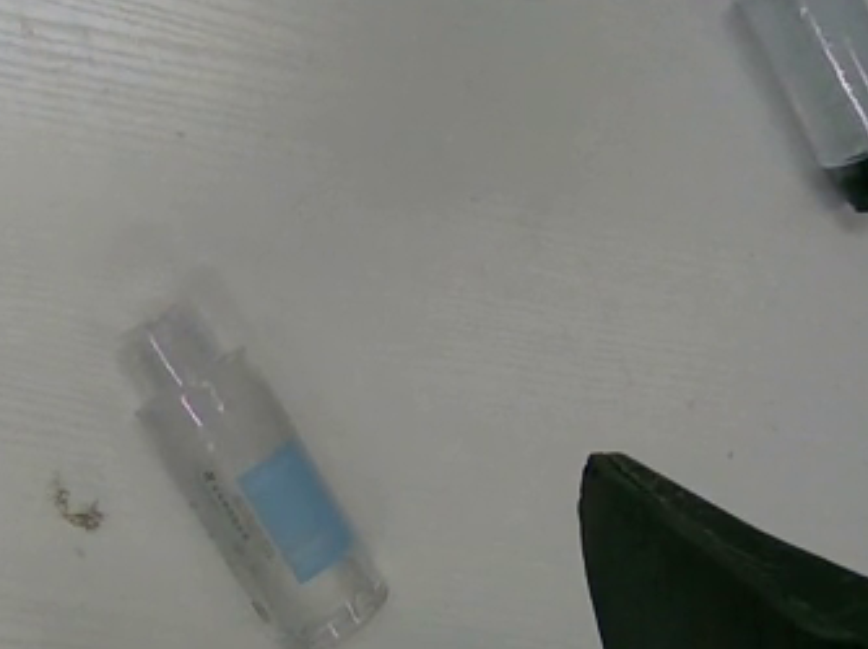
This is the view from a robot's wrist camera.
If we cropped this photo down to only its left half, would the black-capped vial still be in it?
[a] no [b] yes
[a] no
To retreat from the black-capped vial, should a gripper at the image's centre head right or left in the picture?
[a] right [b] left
[b] left
